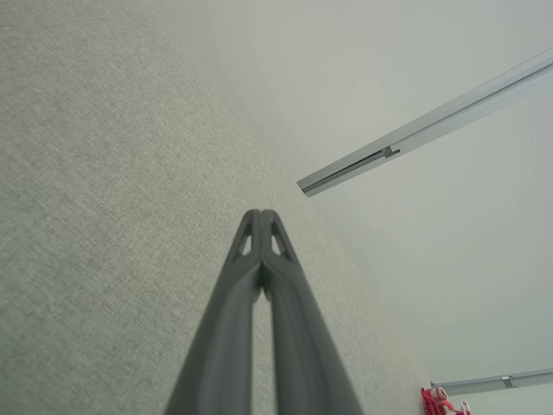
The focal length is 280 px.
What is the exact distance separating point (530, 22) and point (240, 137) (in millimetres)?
600

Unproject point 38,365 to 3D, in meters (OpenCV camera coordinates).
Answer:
(-0.101, 0.068, 0.116)

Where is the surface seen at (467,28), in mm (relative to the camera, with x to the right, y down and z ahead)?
(364, -341, 525)

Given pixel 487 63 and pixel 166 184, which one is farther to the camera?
pixel 487 63

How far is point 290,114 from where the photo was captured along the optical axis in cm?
67.0

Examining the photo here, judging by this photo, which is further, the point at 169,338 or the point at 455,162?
the point at 455,162

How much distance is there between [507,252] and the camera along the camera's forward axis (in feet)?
2.600

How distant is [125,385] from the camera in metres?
0.138

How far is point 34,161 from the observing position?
0.465ft

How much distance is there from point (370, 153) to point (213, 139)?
510 mm

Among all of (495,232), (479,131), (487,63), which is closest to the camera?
(487,63)

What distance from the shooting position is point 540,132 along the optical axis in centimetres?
61.2

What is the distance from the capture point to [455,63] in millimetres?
561

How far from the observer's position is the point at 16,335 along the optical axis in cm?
11.3

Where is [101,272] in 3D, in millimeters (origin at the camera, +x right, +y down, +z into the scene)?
(-94, 35, 149)

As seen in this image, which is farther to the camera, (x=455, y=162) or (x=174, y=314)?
(x=455, y=162)

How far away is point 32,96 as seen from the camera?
153mm

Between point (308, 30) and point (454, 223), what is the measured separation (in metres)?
0.612

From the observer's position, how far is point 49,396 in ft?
0.375

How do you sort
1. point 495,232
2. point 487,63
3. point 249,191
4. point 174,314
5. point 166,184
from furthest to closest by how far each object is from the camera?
point 495,232 > point 487,63 > point 249,191 > point 166,184 > point 174,314

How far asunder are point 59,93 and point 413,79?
62.9 centimetres

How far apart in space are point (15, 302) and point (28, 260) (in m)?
0.019

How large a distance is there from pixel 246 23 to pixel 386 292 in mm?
876
